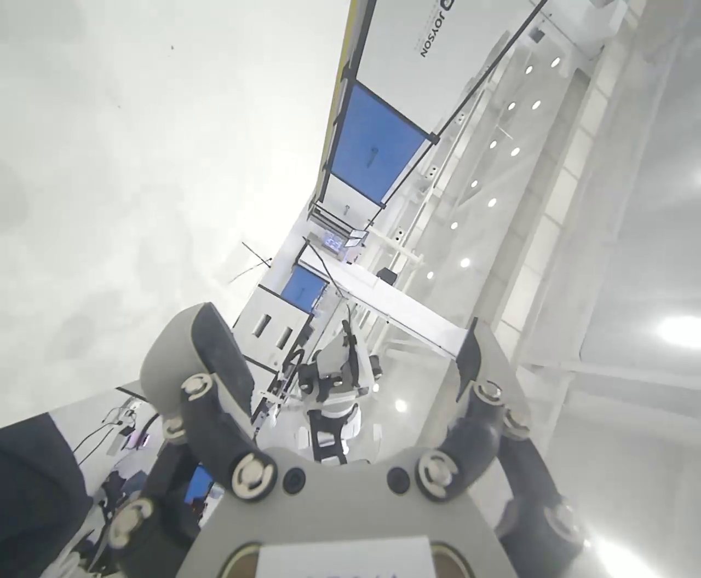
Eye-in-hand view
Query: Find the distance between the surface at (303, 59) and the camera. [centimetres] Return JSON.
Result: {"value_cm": 30}
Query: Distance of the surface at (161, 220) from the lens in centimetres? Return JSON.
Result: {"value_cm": 22}
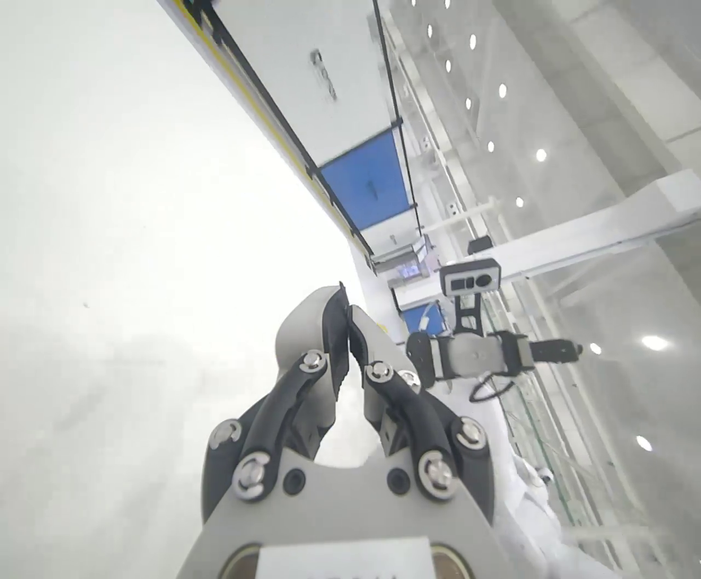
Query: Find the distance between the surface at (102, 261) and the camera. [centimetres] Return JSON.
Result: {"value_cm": 15}
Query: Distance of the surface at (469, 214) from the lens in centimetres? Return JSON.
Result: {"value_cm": 528}
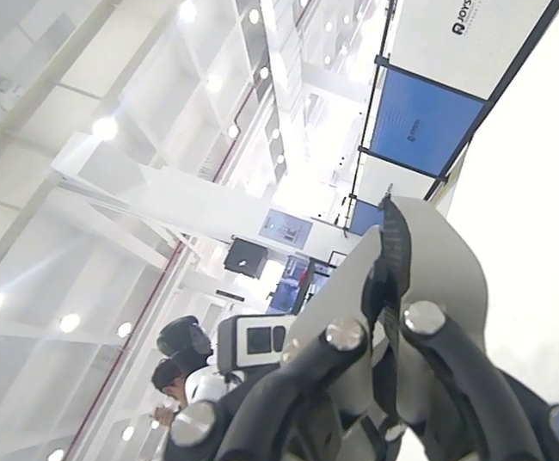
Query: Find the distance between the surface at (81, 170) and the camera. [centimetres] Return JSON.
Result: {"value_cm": 621}
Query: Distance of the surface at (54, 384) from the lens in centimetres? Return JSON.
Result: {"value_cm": 803}
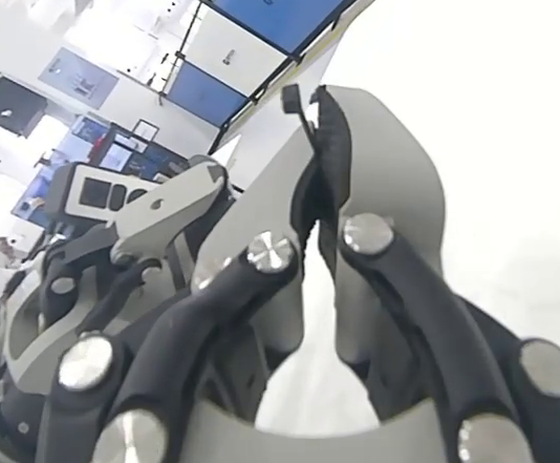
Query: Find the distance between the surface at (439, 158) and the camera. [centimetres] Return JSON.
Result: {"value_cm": 30}
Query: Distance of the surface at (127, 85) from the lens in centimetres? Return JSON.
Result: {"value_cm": 539}
